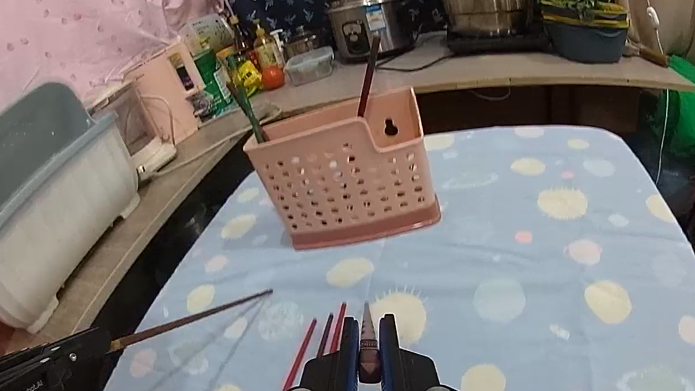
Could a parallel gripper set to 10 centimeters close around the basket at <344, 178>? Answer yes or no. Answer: No
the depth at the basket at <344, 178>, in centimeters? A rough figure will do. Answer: The basket at <344, 178> sits about 36 centimeters away.
